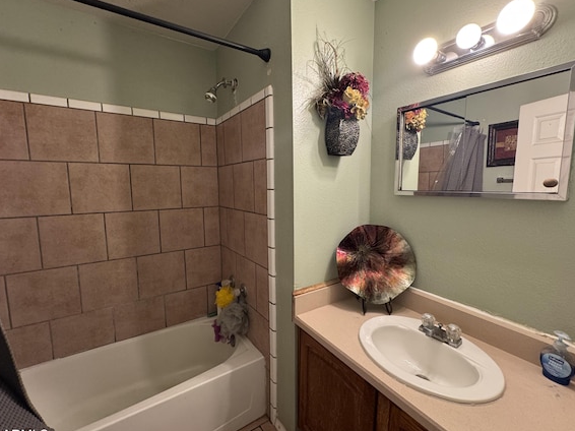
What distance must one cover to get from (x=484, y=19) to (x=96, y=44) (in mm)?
1877

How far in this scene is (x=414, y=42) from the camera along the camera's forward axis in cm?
114

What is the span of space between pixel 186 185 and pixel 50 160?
2.24 ft

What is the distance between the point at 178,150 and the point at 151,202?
1.23ft

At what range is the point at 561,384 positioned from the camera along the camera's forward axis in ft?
2.53

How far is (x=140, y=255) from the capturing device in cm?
163

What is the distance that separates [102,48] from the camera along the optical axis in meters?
1.44

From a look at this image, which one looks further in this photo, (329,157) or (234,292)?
(234,292)

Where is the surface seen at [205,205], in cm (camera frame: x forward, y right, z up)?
(181, -58, 7)

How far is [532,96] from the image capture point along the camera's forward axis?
83cm

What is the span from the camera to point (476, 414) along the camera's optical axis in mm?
683

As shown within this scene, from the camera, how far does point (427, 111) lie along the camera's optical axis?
44.0 inches

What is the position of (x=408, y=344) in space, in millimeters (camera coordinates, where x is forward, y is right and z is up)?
(1066, 511, -539)

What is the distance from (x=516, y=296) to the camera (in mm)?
901

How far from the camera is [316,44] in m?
1.13

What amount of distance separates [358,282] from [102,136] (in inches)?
63.6

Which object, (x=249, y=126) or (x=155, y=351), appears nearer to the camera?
(x=249, y=126)

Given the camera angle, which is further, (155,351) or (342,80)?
(155,351)

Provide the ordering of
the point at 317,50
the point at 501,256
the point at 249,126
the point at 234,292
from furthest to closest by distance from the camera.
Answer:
the point at 234,292 > the point at 249,126 > the point at 317,50 > the point at 501,256

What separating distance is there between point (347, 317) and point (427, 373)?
36cm

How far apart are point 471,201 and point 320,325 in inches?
31.6

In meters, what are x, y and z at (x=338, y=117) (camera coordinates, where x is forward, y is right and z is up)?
(1.11, 0.23, 0.43)

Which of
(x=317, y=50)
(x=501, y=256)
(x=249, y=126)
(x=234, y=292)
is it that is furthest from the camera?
(x=234, y=292)
